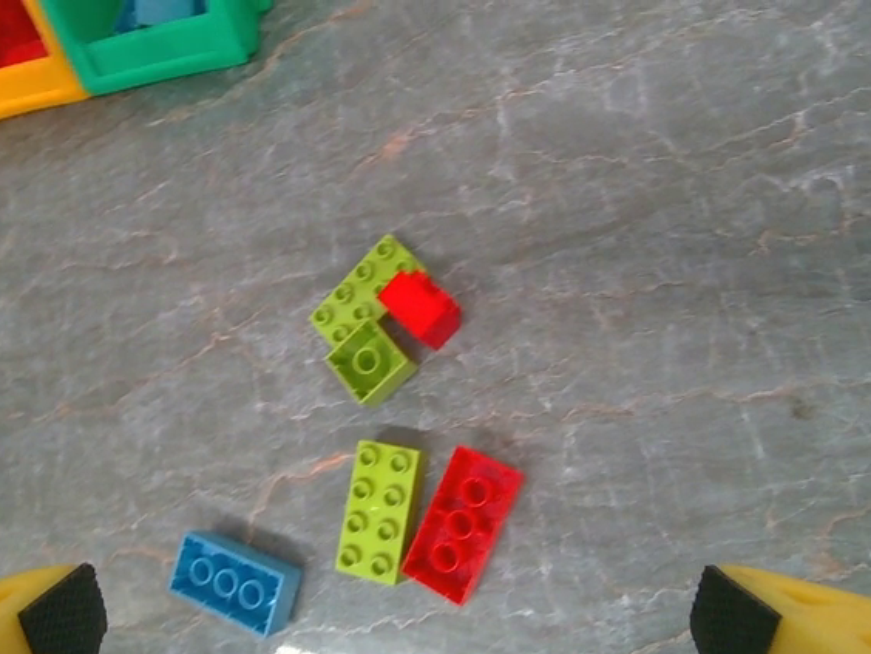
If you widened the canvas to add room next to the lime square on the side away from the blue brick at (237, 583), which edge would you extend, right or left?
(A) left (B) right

(B)

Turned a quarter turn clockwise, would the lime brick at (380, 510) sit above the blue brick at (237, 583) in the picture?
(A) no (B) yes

(A)

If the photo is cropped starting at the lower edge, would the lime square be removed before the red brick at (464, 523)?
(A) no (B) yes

(A)

